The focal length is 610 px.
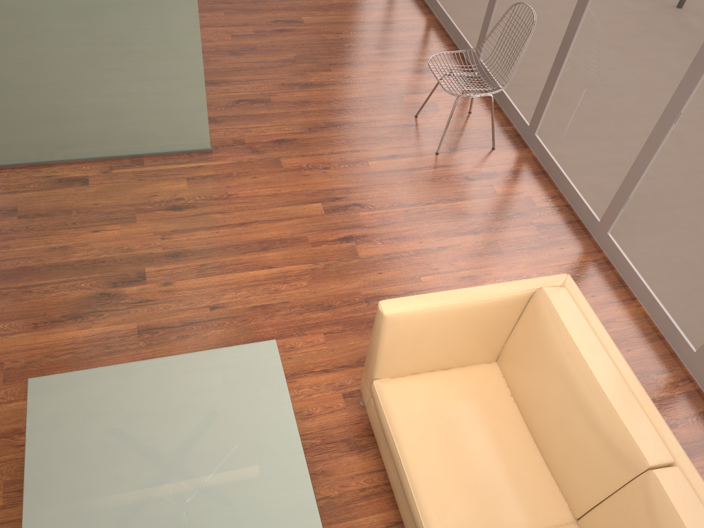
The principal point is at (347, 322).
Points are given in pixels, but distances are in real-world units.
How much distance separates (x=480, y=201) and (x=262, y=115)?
167cm

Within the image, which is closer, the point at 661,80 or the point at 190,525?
the point at 190,525

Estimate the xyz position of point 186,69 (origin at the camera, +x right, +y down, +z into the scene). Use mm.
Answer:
(-943, -1489, 3560)

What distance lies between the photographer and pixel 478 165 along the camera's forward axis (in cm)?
427

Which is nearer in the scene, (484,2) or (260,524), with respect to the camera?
(260,524)

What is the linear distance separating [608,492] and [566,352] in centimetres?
52

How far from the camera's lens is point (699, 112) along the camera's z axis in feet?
9.85

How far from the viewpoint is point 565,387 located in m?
2.29

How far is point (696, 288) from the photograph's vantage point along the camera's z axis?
125 inches

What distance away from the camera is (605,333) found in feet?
7.77

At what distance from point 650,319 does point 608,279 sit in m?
0.34

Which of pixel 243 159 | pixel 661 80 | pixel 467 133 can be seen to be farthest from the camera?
pixel 467 133

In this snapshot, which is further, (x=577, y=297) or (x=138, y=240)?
(x=138, y=240)

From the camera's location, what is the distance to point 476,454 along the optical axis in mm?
2410

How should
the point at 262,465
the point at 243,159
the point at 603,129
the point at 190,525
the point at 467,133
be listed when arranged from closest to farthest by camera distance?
the point at 190,525, the point at 262,465, the point at 603,129, the point at 243,159, the point at 467,133

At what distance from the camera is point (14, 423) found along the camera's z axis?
8.97ft

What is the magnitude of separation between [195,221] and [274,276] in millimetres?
634

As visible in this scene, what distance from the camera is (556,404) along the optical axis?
7.64 feet

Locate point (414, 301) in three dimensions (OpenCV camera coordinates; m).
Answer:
(0.26, -0.08, 2.37)

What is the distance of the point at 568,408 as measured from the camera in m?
2.27

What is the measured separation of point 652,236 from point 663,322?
0.49m

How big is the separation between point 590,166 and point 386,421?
2.38 metres

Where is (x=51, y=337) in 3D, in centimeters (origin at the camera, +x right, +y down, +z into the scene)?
(-148, 7, 304)
